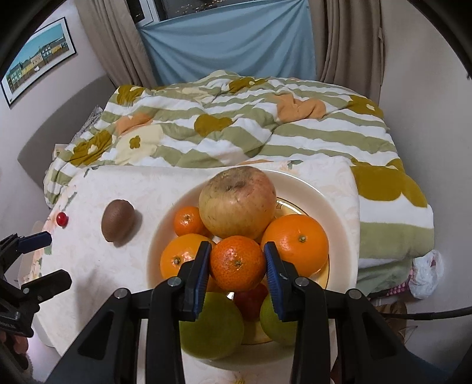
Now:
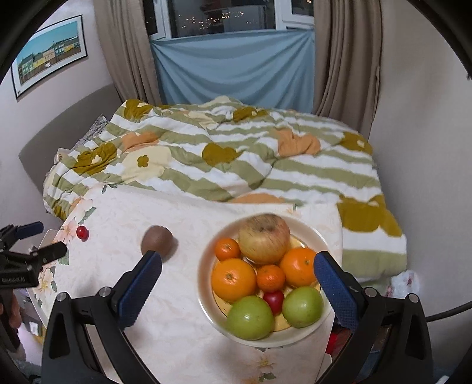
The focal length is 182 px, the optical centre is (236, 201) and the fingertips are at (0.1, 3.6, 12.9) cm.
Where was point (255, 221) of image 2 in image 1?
[221, 177]
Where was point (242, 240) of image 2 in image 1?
[200, 206]
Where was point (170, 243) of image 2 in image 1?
[131, 219]
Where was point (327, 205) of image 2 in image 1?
[334, 161]
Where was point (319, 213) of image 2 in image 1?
[324, 170]
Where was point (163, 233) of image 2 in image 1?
[122, 206]
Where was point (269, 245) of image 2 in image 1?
[235, 210]
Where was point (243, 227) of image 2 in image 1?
[204, 188]
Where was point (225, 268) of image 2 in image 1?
[176, 247]
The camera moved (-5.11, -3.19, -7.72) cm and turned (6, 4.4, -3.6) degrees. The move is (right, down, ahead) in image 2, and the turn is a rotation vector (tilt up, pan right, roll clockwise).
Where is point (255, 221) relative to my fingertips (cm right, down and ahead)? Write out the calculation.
In image 1: (221, 177)
Lens distortion: small
Without the rotation = (221, 177) rotated by (-6, -4.4, 3.6) degrees = (208, 195)
Disparity in x = 208 - 255 = -47 px
Pixels from centre = 208 - 236 = -28 px
Depth = (focal length * move right - pixels from centre * move ahead) / disparity = (182 * (-5.11) - (-28) * (-7.72)) / (-47) = (-930.02 - 216.16) / (-47) = -1146.18 / (-47) = 24.4 cm
Right of the camera = (x - centre x) * depth / focal length = (255 - 236) * 24.4 / 182 = 2.5 cm
Down from the camera = (y - centre y) * depth / focal length = (221 - 201) * 24.4 / 182 = 2.7 cm
From the fingertips = (right, down, depth) - fingertips = (2.5, 2.7, 24.4) - (0.1, 3.6, 12.9) = (2.4, -0.9, 11.5) cm
Between the fingers? no
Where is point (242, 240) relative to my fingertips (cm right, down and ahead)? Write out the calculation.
In image 1: (200, 206)
Lens distortion: small
Without the rotation = (200, 206) rotated by (-6, -4.4, 3.6) degrees = (184, 223)
Disparity in x = 184 - 242 = -58 px
Pixels from centre = 184 - 236 = -52 px
Depth = (focal length * move right - pixels from centre * move ahead) / disparity = (182 * (-5.11) - (-52) * (-7.72)) / (-58) = (-930.02 - 401.44) / (-58) = -1331.46 / (-58) = 23.0 cm
Right of the camera = (x - centre x) * depth / focal length = (242 - 236) * 23.0 / 182 = 0.8 cm
Down from the camera = (y - centre y) * depth / focal length = (240 - 201) * 23.0 / 182 = 4.9 cm
From the fingertips = (right, down, depth) - fingertips = (0.8, 4.9, 23.0) - (0.1, 3.6, 12.9) = (0.7, 1.3, 10.1) cm
Between the fingers? no
